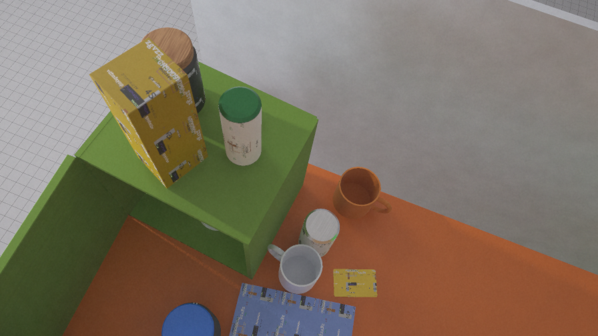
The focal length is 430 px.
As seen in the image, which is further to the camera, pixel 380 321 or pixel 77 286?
pixel 380 321

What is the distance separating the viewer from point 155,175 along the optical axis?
0.62 m

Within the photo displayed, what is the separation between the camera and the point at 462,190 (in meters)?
1.38

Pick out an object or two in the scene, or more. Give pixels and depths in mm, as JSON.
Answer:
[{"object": "mug", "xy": [297, 267], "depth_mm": 860}, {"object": "can", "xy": [241, 125], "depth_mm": 530}, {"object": "card", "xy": [355, 283], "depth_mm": 860}]

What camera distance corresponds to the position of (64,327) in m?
0.77

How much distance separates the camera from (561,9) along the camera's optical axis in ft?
7.59

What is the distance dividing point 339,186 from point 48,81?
1608 mm

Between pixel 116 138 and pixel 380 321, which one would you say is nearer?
pixel 116 138

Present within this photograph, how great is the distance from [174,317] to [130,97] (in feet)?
1.34

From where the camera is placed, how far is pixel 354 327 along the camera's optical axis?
826 mm

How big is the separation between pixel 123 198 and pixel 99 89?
0.39 m

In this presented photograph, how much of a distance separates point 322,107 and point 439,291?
0.62 m

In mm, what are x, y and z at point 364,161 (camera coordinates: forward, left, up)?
(1460, -220, 21)

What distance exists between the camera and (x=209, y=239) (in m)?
0.86

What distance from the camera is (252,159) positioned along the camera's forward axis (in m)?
0.63

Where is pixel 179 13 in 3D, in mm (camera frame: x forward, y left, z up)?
(2092, 579, 750)

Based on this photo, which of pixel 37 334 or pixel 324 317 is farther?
pixel 324 317

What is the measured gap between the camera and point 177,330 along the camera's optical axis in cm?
69.7
